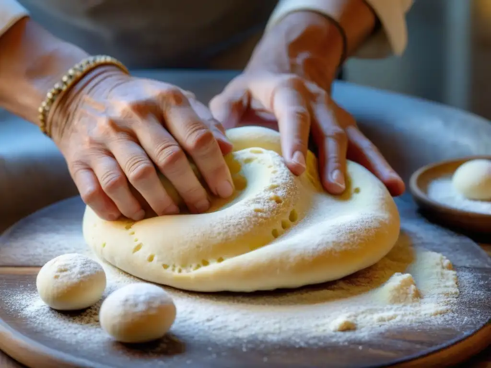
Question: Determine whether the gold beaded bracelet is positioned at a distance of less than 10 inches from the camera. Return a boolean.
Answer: false

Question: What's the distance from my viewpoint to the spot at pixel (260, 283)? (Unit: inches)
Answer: about 24.2 inches

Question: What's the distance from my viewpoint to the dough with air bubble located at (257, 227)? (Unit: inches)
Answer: about 25.1 inches

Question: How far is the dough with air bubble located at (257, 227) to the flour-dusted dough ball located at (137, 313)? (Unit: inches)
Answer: about 4.9 inches

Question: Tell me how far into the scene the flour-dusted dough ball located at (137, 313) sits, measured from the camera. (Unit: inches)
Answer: about 22.0 inches

